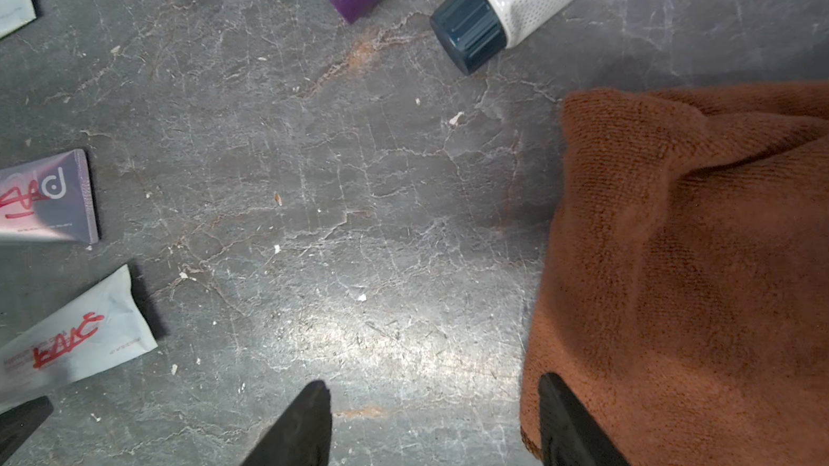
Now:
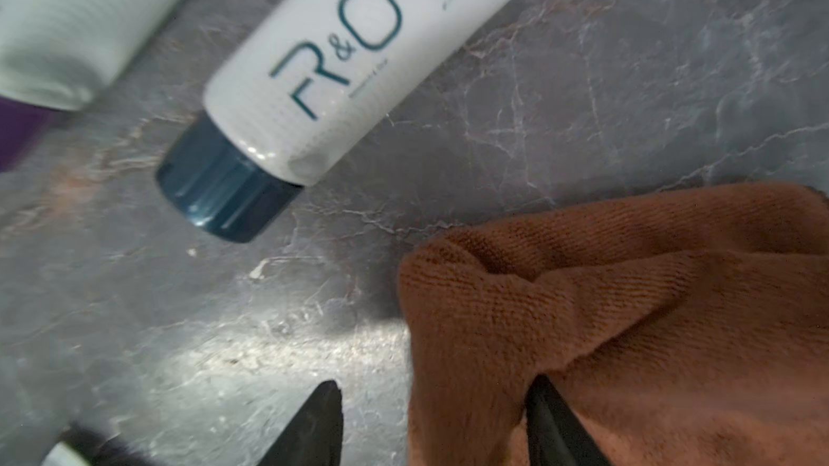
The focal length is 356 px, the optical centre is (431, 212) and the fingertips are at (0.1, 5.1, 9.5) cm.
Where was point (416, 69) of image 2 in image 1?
out of view
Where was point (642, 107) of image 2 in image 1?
[787, 13]
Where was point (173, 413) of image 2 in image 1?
[380, 214]
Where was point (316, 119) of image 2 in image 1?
out of view
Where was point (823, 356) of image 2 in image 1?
out of view
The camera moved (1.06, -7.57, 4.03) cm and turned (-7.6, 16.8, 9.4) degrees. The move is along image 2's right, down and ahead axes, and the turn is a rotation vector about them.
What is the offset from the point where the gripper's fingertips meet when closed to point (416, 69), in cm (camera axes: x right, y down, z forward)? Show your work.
Match in image 1: out of view, so can't triangulate
Estimated depth ≈ 8.5 cm
Right of the camera ≈ -0.4 cm
Down from the camera ≈ -3.2 cm
Offset = (right, down, depth) − fingertips = (-0.4, -3.2, 8.5) − (0.1, 5.1, 9.5) = (-0.5, -8.3, -1.0) cm
Between the fingers? no
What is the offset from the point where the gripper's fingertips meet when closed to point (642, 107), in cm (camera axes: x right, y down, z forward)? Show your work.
Match in image 1: (787, 13)
Lens distortion: small
Corrected for the turn = (787, 13) rotated by (7.6, -16.8, -9.4) degrees = (608, -48)
Shift in y = -48 − 107 = -155 px
Pixels from centre = -48 − 212 = -260 px
Depth = (focal length × move down − pixels from centre × move ahead) ÷ shift = (356 × (-7.57) − (-260) × 4.03) ÷ (-155) = (-2694.92 − (-1047.8)) ÷ (-155) = -1647.12 ÷ (-155) = 10.6 cm
Right of the camera ≈ 6.3 cm
Down from the camera ≈ -2.9 cm
Offset = (right, down, depth) − fingertips = (6.3, -2.9, 10.6) − (0.1, 5.1, 9.5) = (6.2, -8.0, 1.1) cm
Between the fingers? no
